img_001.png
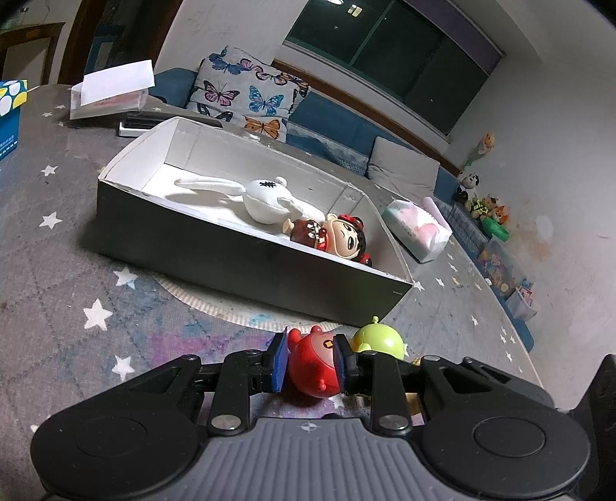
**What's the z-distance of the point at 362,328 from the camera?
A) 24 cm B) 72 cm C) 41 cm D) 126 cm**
A

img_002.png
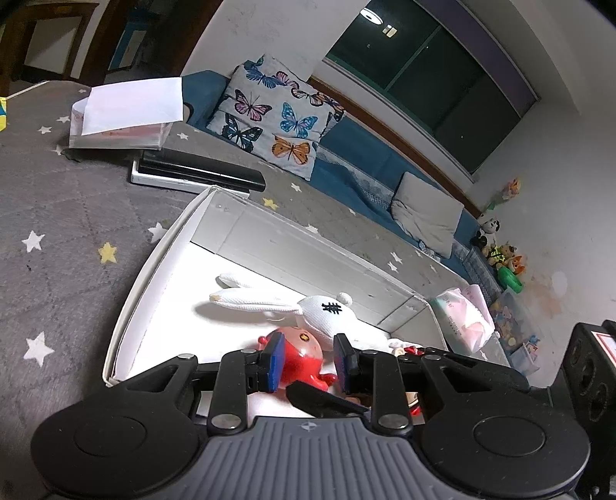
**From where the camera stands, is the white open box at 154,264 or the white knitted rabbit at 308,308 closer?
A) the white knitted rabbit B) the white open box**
B

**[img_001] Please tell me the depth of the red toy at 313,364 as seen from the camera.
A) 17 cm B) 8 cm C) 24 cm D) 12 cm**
A

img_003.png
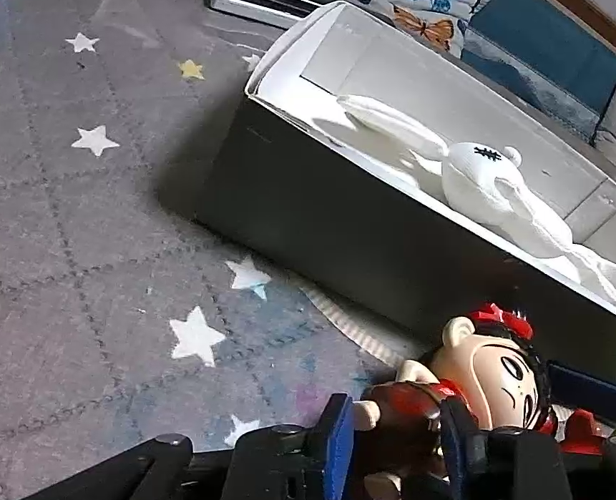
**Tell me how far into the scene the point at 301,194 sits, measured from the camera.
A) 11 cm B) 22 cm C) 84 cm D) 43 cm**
B

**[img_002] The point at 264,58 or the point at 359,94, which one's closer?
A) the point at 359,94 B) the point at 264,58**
B

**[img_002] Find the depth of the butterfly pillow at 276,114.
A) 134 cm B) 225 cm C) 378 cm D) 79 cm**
A

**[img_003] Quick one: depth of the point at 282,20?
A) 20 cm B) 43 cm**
B

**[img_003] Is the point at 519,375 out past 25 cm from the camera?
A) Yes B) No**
B

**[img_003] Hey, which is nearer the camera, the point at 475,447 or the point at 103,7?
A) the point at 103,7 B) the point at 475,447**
B

